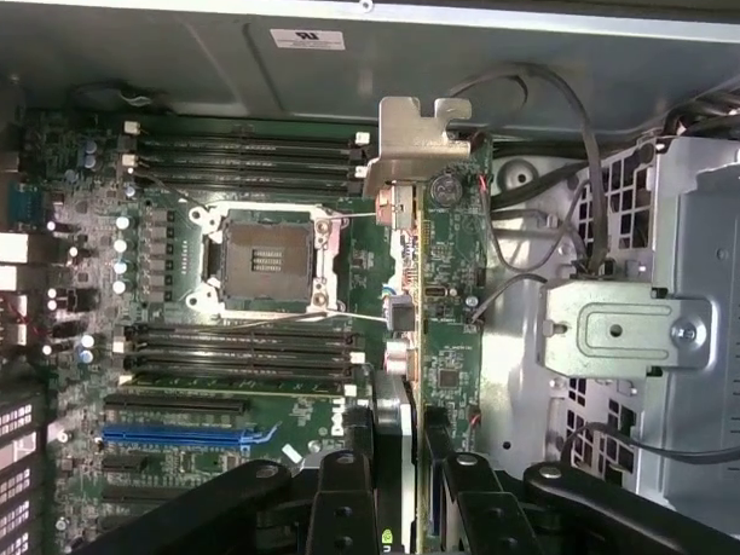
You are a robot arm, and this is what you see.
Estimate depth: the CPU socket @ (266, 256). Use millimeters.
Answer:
309mm
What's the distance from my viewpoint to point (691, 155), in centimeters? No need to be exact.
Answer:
24cm
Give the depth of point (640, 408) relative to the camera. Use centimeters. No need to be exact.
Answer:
24cm
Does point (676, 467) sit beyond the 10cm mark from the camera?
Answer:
yes
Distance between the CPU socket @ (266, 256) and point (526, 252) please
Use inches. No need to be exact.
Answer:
7in
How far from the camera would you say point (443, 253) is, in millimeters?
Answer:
313mm
